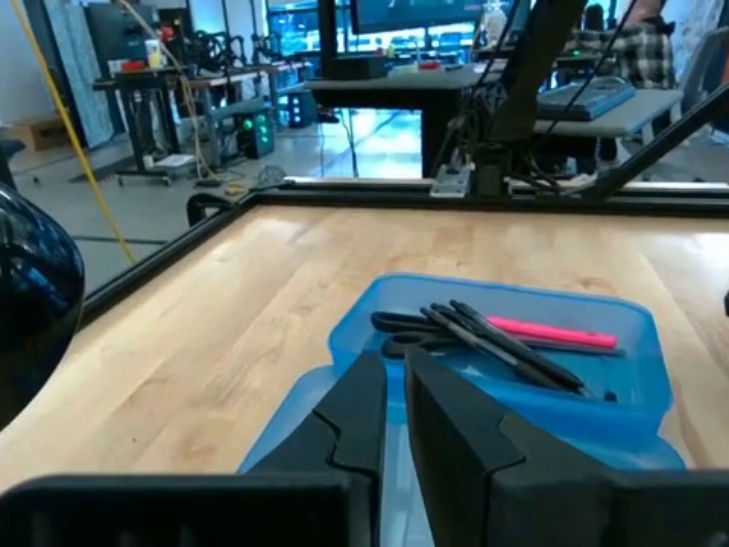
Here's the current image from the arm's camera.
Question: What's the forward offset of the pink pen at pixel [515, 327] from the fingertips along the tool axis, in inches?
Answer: 10.6 in

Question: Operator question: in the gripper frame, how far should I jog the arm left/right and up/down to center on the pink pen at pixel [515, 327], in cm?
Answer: right by 13.1 cm, then down by 12.0 cm

